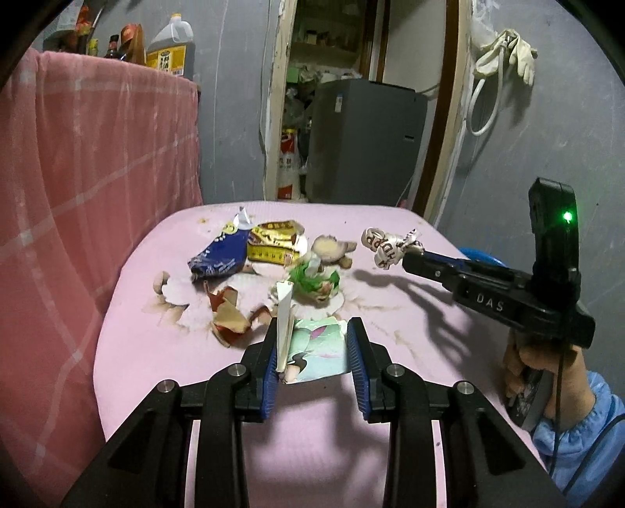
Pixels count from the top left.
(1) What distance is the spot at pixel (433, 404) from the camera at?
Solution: 6.0 cm.
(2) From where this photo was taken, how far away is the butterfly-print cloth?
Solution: No butterfly-print cloth in view, so I can't say.
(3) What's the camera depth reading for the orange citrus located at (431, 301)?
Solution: I'd need a view that shows the orange citrus, and this one doesn't.
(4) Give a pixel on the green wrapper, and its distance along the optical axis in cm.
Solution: (313, 281), 18.6 cm
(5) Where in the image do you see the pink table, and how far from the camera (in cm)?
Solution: (313, 430), 12.1 cm
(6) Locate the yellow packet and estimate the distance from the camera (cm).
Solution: (274, 242), 25.8 cm
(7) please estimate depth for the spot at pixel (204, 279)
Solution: 20.8 cm.
